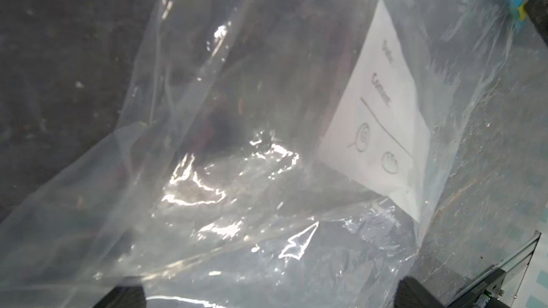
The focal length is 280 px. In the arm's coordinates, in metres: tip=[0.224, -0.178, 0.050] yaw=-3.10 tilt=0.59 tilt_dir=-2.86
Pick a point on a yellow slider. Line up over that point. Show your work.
Yellow slider: at (521, 12)
Going straight down, the gripper lands at: (215, 227)
Offset right in the image: about 0.282 m
Offset up in the image: about 0.094 m
Image right, in the arm's axes = (cos(yaw), sin(yaw)) = (cos(-3.10), sin(-3.10)) = (-0.999, -0.042)
Image up, in the arm's axes = (-sin(yaw), cos(yaw)) = (0.042, -0.999)
Move = offset right * image right + offset up * image up = 0.282 * (-0.999, -0.042) + 0.094 * (0.042, -0.999) = (-0.278, -0.106) m
New position = tip + move = (0.224, -0.178) + (-0.278, -0.106) = (-0.054, -0.284) m
Length of the move = sqrt((-0.278)^2 + (-0.106)^2) = 0.298 m
Already lined up (within 0.02 m)? 0.298 >= 0.02, so no
